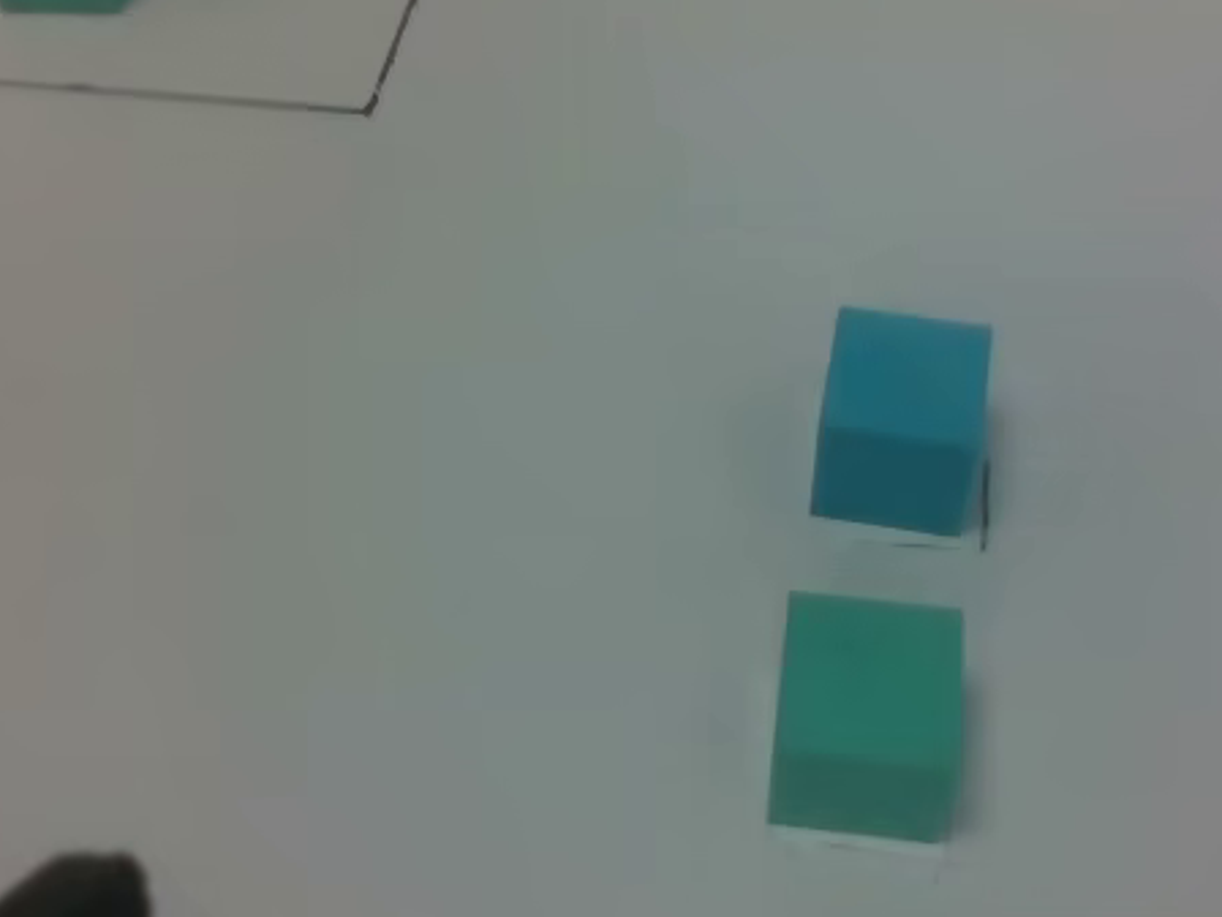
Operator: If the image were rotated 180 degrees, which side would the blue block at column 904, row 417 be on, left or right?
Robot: left
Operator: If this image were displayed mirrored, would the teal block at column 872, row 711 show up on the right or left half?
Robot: left
